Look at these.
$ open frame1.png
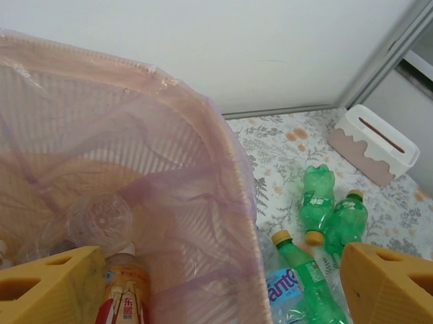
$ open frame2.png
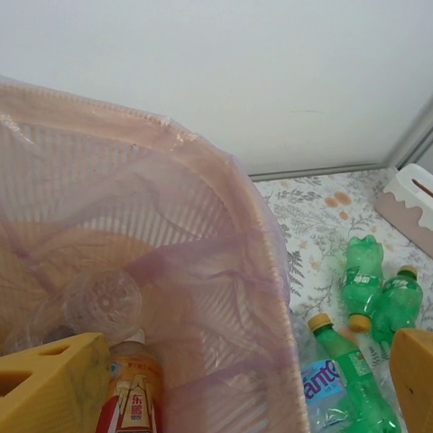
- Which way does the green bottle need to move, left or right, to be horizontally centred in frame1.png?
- Left
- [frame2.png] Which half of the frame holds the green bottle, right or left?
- Right
